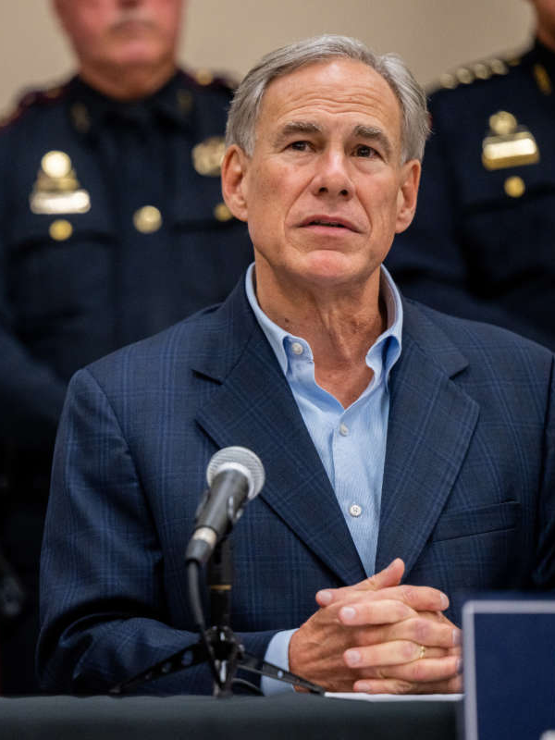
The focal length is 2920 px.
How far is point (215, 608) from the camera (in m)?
3.695
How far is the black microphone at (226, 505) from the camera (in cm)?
364.3
